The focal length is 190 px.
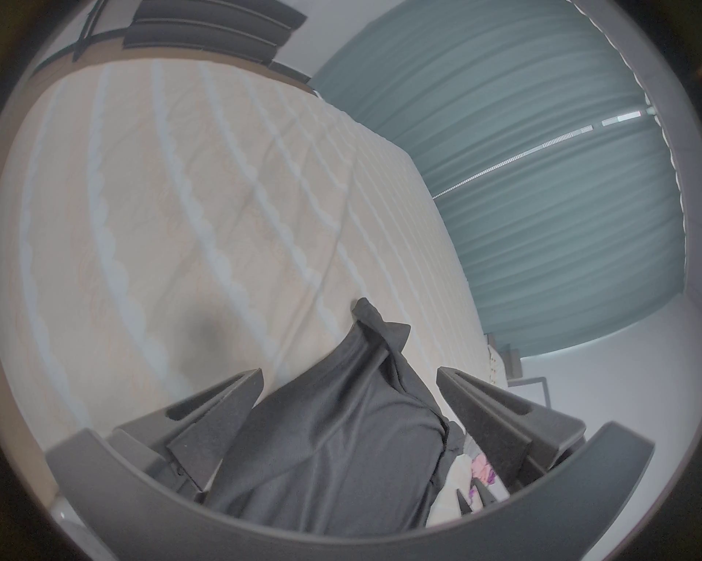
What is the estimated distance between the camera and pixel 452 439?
0.32m

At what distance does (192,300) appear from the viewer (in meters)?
0.11

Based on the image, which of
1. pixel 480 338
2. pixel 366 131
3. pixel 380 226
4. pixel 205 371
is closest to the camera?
pixel 205 371

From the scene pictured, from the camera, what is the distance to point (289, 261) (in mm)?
185

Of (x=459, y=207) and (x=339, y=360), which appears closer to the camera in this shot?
(x=339, y=360)

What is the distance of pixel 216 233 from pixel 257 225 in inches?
1.63

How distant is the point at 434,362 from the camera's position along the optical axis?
1.234 ft

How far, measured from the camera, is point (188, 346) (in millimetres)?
102

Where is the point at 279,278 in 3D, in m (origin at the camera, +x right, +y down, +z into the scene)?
(-0.066, -0.002, 0.171)

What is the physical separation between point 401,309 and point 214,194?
31.0 centimetres

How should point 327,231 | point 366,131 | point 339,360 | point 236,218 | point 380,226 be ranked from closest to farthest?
point 236,218, point 339,360, point 327,231, point 380,226, point 366,131

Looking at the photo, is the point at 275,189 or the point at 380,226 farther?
the point at 380,226

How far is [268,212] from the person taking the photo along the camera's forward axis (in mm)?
181

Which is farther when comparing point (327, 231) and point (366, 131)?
point (366, 131)

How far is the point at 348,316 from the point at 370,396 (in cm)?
10.1

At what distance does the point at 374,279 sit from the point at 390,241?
120 millimetres

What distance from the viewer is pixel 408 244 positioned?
0.44 meters

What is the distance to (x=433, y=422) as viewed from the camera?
0.981ft

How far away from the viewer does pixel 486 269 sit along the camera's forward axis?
1.28 meters

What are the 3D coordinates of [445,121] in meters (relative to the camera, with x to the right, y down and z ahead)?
(0.664, -1.121, 0.994)

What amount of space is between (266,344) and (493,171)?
1.56m

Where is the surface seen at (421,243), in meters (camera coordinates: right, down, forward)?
(0.208, -0.110, 0.533)

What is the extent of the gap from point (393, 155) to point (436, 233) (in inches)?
15.02
